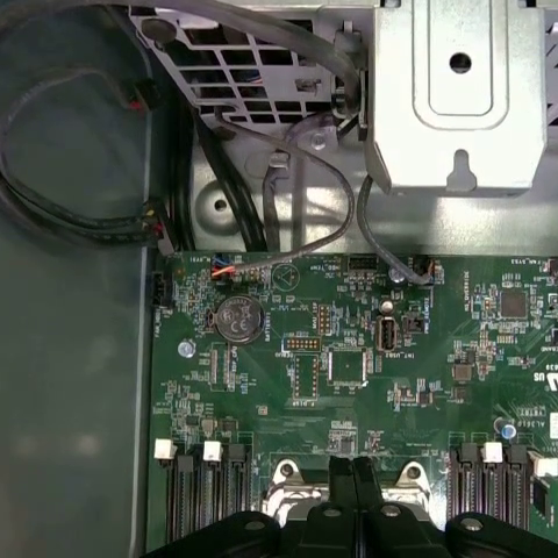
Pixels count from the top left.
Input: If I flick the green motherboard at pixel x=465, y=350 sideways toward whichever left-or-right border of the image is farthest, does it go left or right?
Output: left
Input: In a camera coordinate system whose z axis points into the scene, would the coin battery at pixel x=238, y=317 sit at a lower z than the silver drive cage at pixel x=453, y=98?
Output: no
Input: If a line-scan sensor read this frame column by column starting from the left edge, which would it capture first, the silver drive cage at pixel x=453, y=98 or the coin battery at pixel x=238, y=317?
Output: the coin battery
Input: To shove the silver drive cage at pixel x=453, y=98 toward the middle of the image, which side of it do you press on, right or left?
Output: right
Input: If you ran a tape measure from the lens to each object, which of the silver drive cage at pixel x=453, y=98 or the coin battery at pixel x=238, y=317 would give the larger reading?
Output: the coin battery
